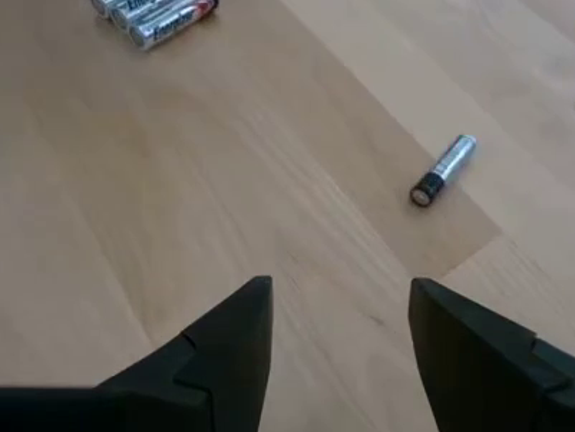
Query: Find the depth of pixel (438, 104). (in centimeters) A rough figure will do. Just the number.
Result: 23
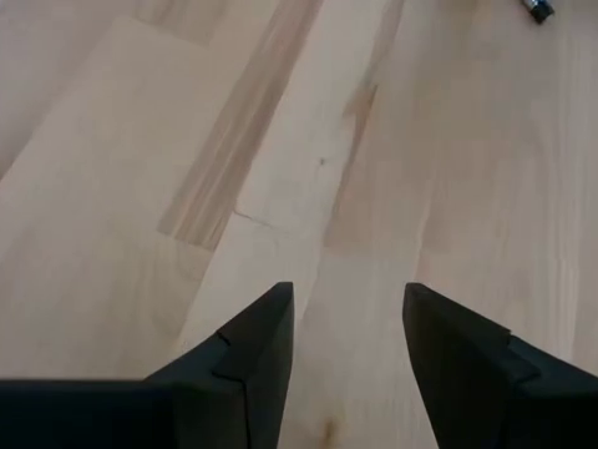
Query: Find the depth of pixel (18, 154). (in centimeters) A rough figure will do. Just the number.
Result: 18
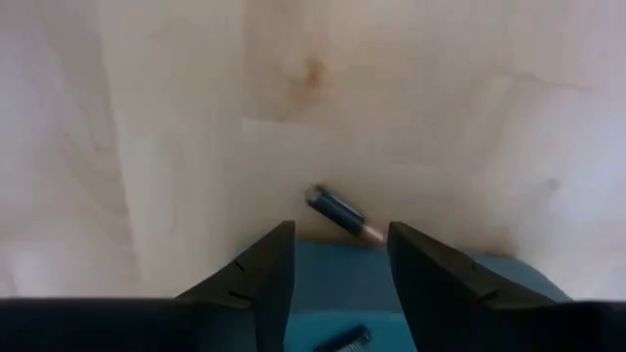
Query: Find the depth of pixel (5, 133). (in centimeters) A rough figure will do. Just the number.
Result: 12
